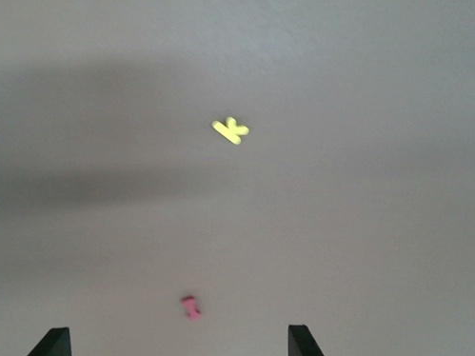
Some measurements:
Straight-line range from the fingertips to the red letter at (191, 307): 32.2 cm.
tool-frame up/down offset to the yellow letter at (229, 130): 10.5 cm up.
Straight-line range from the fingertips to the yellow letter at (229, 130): 27.1 cm.
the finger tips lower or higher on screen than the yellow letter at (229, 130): Lower.
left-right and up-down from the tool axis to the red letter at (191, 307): 0.2 cm left; 11.7 cm down.
